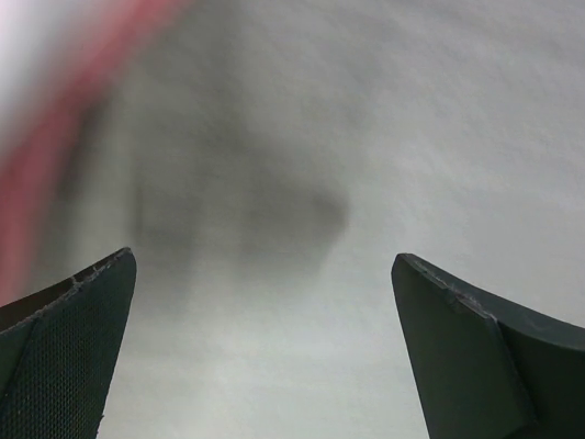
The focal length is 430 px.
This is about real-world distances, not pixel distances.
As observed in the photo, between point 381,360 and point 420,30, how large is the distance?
0.461ft

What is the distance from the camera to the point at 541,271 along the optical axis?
0.670 ft

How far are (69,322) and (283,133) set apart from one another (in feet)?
0.318

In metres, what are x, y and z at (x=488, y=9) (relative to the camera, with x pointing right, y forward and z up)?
(0.075, 0.165, 0.081)

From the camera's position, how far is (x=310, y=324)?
18.6 cm

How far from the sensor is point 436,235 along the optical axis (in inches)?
7.36

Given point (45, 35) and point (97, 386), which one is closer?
point (97, 386)

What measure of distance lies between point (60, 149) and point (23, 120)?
0.049 feet

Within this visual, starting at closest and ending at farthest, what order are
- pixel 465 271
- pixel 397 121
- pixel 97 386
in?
pixel 97 386, pixel 397 121, pixel 465 271

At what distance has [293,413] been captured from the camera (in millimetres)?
196

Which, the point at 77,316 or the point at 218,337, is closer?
the point at 77,316

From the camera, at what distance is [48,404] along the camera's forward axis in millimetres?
90

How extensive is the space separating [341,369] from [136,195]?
4.59 inches

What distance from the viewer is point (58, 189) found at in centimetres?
14.9

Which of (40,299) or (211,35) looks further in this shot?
(211,35)

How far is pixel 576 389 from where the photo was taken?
0.065 meters

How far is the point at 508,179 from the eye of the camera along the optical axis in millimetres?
187

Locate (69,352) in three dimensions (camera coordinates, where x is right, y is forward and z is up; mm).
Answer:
(-52, 99, -31)

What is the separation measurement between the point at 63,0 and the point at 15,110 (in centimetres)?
3.9

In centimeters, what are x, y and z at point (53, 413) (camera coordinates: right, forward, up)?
(-5.2, 9.2, -4.2)

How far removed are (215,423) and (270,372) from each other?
3.3 cm

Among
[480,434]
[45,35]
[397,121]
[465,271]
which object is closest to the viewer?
[480,434]

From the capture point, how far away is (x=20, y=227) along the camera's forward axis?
15.0 cm
